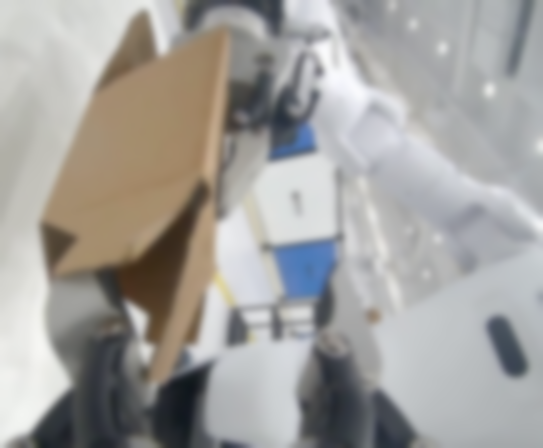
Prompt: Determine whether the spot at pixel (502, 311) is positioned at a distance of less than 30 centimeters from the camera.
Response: no

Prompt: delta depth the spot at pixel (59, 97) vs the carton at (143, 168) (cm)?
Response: 15.8 centimeters

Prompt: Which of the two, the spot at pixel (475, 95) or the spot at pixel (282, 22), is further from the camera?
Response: the spot at pixel (475, 95)

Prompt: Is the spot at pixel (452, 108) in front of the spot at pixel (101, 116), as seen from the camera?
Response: no

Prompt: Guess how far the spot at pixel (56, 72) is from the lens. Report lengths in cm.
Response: 25.9 centimeters

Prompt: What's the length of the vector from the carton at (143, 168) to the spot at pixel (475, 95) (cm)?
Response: 595.4 centimeters

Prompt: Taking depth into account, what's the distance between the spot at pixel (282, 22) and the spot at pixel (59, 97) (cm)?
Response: 20.0 centimeters

